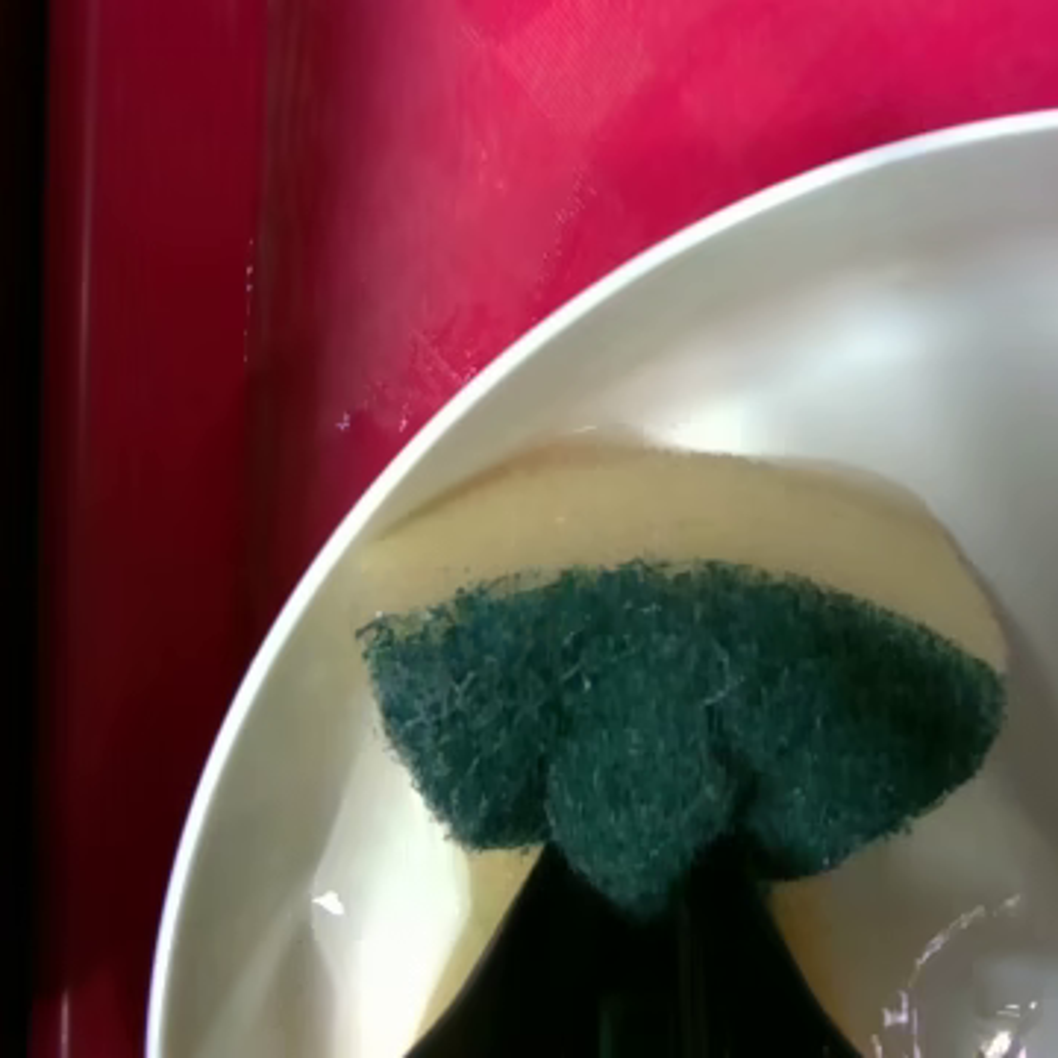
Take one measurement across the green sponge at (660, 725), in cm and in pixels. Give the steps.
Physical size ≈ 5.2 cm
Opposite edges: (418, 787), (959, 649)
Size in pixels = √((959 - 418)² + (787 - 649)²) = 558 px
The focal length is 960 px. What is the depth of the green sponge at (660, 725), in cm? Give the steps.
Distance from the camera = focal length · physical size / size in pixels = 960 · 5.2 / 558 = 8.9 cm
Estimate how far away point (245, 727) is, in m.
0.09
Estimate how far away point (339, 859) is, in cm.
9.9
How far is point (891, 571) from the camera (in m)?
0.10
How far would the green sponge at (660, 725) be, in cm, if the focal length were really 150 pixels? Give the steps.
Distance from the camera = focal length · physical size / size in pixels = 150 · 5.2 / 558 = 1.4 cm
